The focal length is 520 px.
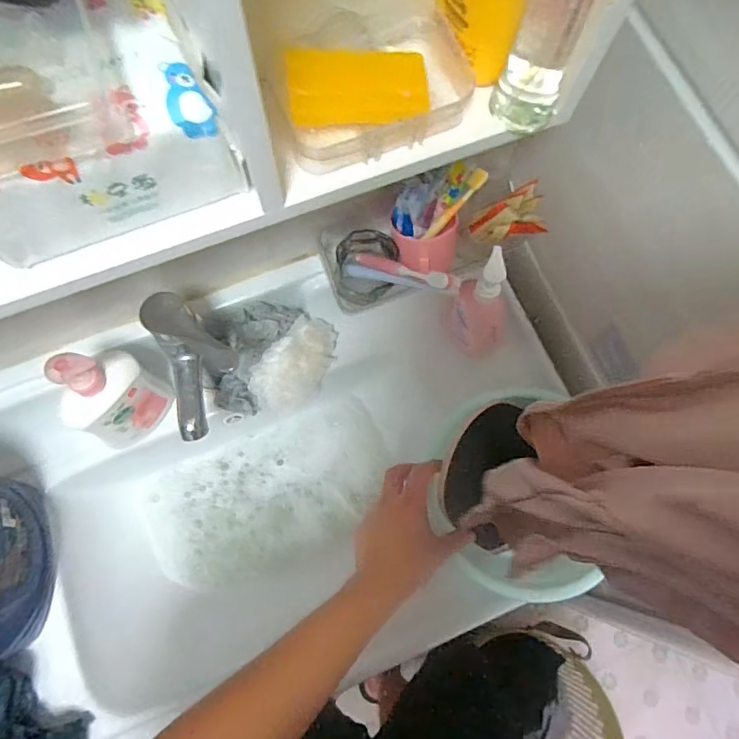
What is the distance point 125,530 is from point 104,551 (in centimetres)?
3.3

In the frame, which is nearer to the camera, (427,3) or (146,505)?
(427,3)

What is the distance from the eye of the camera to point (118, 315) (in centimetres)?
62.6

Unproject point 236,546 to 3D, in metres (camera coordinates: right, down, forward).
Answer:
(-0.180, 0.239, 0.709)

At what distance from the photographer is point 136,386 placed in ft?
1.88

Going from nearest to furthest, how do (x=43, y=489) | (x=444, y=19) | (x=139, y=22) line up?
(x=139, y=22) < (x=444, y=19) < (x=43, y=489)

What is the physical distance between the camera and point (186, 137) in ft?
0.93

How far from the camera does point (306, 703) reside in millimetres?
390

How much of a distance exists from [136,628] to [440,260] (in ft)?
1.86

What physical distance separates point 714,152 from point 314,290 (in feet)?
1.42

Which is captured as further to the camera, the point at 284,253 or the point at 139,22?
the point at 284,253

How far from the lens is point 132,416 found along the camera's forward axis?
1.935ft

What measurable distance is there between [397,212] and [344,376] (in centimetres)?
23.8

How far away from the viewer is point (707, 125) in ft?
1.21

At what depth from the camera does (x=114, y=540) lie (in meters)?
0.66

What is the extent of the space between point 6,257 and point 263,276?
351 mm

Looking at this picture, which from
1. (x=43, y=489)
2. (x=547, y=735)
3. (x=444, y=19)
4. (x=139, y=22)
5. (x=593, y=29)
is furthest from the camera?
(x=547, y=735)

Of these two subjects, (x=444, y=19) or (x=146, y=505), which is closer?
(x=444, y=19)

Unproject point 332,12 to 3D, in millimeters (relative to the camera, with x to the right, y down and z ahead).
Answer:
(-25, -240, 351)

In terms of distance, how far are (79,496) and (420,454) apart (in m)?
0.44

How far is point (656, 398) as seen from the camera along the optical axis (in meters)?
0.23

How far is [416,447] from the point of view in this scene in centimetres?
71.9

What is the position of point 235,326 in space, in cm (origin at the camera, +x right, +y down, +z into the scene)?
(-16.6, -5.3, 64.6)
